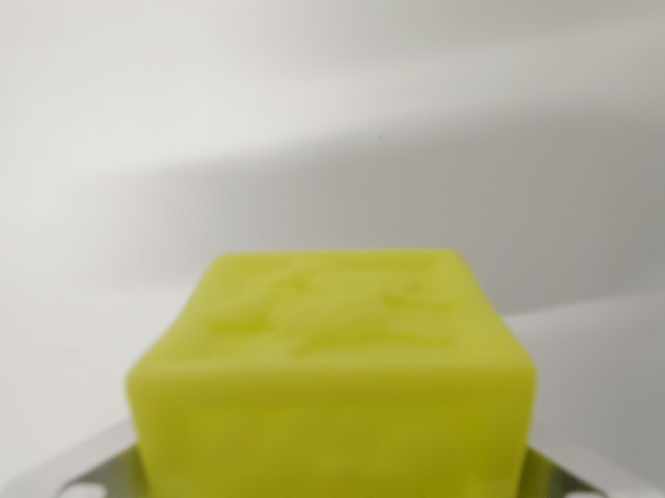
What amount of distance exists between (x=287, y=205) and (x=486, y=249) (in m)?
0.070

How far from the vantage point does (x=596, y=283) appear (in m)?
0.182

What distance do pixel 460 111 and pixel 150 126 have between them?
0.327 ft

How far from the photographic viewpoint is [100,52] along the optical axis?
0.165 meters

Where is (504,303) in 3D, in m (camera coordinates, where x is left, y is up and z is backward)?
(-0.058, -0.019, -0.185)

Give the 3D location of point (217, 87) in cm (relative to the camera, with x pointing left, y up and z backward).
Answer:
(3.9, 5.2, -16.7)

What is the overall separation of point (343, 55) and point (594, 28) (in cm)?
7.6

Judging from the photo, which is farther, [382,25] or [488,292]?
[488,292]

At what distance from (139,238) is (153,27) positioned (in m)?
0.068

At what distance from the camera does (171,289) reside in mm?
186

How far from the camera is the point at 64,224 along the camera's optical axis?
0.592ft

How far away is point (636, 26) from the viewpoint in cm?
15.9

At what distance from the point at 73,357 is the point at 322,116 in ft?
0.414

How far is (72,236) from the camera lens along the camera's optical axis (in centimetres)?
18.2

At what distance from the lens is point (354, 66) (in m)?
0.164

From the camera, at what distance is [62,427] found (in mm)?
202

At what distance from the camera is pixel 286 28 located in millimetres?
162

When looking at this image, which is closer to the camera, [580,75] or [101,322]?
[580,75]

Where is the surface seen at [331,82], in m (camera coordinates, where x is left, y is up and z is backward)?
(0.003, 0.053, -0.166)

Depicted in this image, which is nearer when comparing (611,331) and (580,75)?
(580,75)

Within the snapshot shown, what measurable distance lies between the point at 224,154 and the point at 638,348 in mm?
159
